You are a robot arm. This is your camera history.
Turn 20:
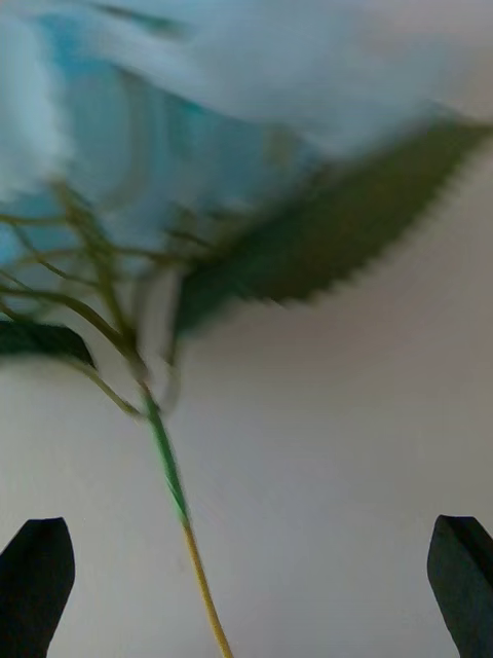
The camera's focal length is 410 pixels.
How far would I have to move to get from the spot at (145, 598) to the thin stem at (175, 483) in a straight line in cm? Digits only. 4.7
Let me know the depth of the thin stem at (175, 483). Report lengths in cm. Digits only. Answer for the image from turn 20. 13.9
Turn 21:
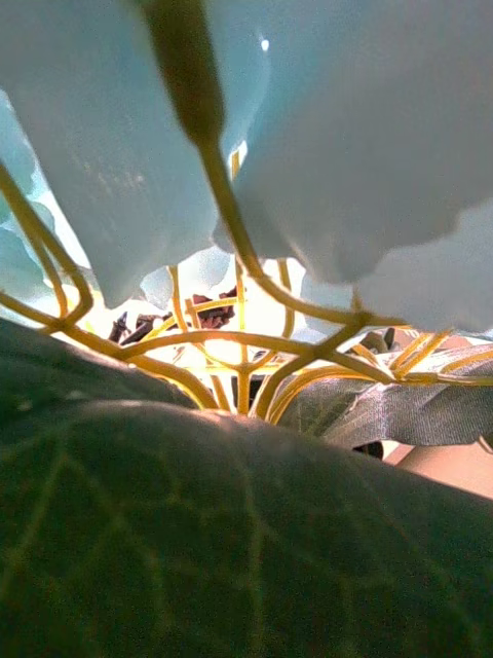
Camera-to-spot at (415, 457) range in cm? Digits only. 59.8
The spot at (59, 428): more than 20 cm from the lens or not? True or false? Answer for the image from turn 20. False
